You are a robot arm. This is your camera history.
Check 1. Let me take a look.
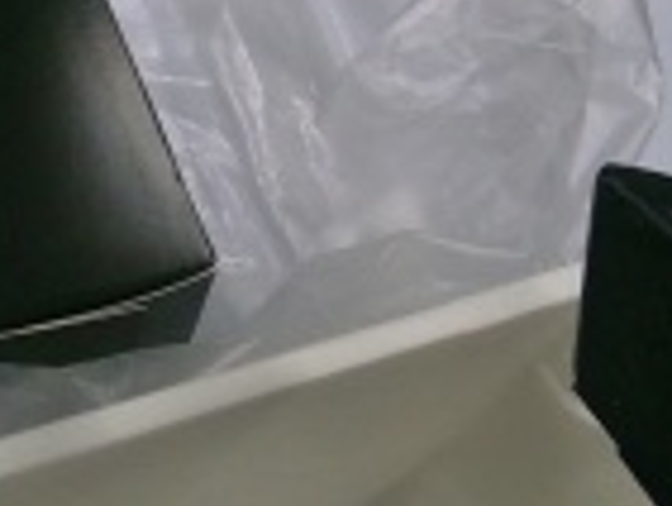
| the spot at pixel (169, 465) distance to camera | 14.2cm |
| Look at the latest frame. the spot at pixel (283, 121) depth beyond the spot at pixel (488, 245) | 4.0cm |
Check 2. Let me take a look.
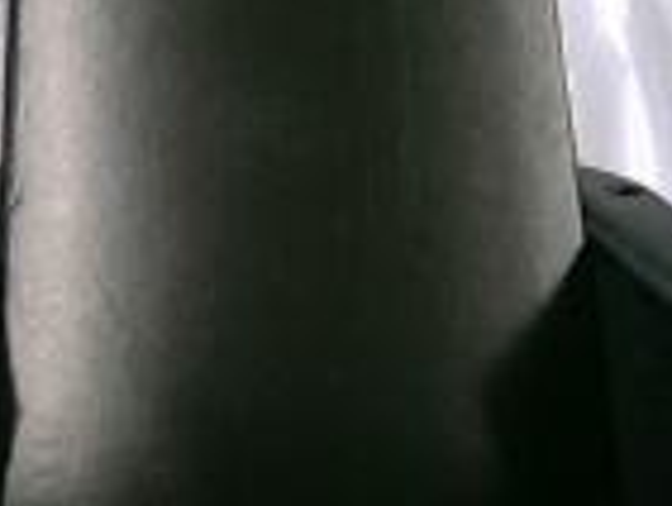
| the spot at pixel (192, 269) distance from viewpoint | 8.3cm |
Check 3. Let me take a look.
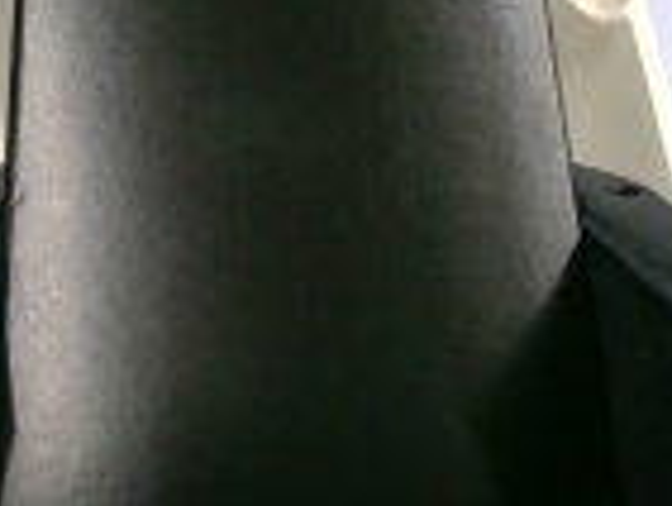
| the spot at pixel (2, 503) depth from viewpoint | 7.5cm |
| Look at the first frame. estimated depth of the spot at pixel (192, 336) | 18.4cm |
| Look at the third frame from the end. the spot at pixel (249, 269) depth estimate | 22.7cm |
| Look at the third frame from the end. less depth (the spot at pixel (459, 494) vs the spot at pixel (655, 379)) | The spot at pixel (655, 379) |
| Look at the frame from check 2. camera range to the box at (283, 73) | 8.7cm |
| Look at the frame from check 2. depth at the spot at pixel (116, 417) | 7.9cm |
